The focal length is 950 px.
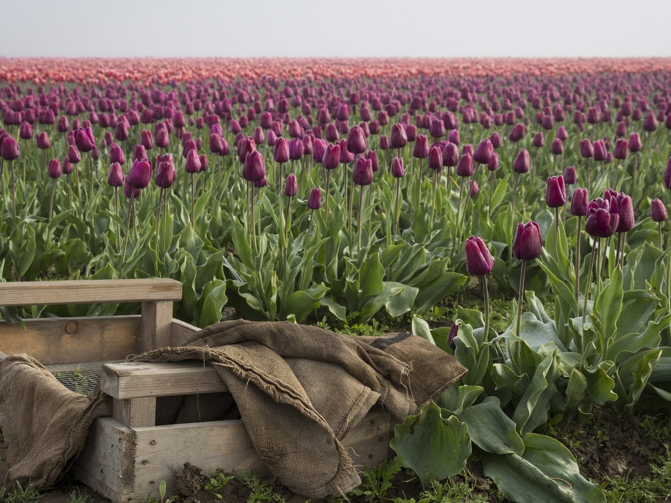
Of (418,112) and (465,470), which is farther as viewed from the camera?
(418,112)

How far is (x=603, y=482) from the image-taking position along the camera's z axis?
3543 millimetres

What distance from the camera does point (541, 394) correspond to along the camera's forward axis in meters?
3.61

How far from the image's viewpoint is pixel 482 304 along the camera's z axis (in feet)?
18.7

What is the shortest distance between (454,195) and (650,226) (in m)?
1.50

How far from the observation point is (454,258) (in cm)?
585

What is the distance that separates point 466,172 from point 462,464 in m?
2.66

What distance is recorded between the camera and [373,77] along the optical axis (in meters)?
24.5

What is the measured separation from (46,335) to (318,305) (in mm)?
1351

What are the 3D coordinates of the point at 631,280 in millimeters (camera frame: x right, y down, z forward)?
(1349, 131, 4288)

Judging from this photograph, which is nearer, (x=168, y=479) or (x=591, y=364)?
(x=168, y=479)

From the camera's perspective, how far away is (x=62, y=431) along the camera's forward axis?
3.16 metres

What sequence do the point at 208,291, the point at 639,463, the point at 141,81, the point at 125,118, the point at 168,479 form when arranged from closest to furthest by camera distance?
the point at 168,479 → the point at 639,463 → the point at 208,291 → the point at 125,118 → the point at 141,81

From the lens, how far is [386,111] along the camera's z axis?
36.2 ft

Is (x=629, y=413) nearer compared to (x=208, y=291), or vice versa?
(x=629, y=413)

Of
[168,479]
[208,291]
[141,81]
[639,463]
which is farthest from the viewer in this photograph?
[141,81]

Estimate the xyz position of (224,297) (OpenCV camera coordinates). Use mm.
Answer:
(-543, 224, 4644)

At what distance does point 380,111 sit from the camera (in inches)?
376

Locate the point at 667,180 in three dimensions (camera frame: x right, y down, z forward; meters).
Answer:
(1.50, -0.32, 4.25)

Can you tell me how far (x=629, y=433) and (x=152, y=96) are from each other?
366 inches

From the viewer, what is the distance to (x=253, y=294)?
16.3 ft

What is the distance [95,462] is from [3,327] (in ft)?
4.28

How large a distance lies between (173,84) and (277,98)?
3.64 m
